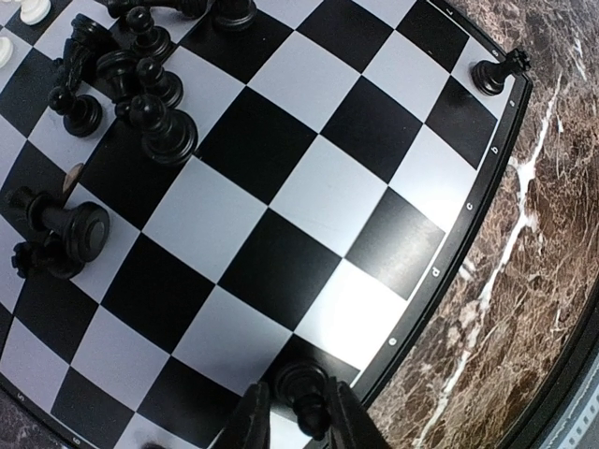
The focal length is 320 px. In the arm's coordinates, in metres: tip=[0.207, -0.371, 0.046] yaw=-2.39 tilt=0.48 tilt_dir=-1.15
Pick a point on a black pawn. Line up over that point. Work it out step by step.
Black pawn: pixel (301, 385)
Spot straight below the gripper: (299, 395)
Offset right in the picture ~ 0.002 m
Offset up in the picture ~ 0.001 m
Picture right, in the arm's axes = (cos(yaw), sin(yaw)) = (cos(-2.39), sin(-2.39)) = (-0.731, -0.683)
Picture up, in the arm's axes = (-sin(yaw), cos(yaw)) = (0.683, -0.731)
Move = offset right * picture right + offset up * picture up = 0.002 * (-0.731, -0.683) + 0.001 * (0.683, -0.731) = (-0.001, -0.002) m
Target = tip + move = (0.207, -0.371) + (-0.001, -0.002) = (0.206, -0.373) m
Distance to move = sqrt((-0.001)**2 + (-0.002)**2) = 0.002 m
Lined up before the move (within 0.02 m)? 0.002 < 0.02, so yes
